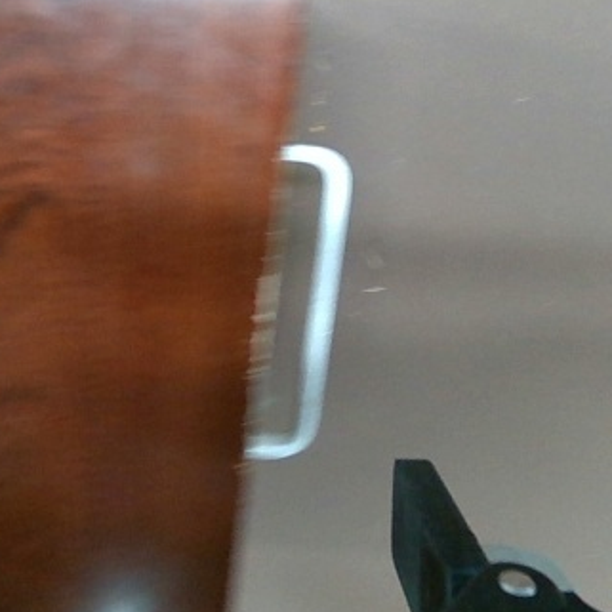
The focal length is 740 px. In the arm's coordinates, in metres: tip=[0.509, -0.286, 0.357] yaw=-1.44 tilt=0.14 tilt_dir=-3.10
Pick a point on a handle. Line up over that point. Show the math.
Handle: pixel (326, 163)
Going straight down, the gripper lands at: (200, 272)
Gap right in the picture ≈ 0.081 m
Gap up in the picture ≈ 0.007 m
Picture right, in the arm's axes = (cos(yaw), sin(yaw)) = (cos(-1.44), sin(-1.44)) = (0.130, -0.991)
Picture up, in the arm's axes = (-sin(yaw), cos(yaw)) = (0.991, 0.130)
Move = gap right * picture right + gap up * picture up = 0.081 * (0.130, -0.991) + 0.007 * (0.991, 0.130) = (0.017, -0.079) m
Goal = tip + move = (0.509, -0.286) + (0.017, -0.079) = (0.526, -0.365) m
Distance to move = sqrt(0.017^2 + (-0.079)^2) = 0.081 m
Lined up already (within 0.02 m)? 0.081 >= 0.02, so no
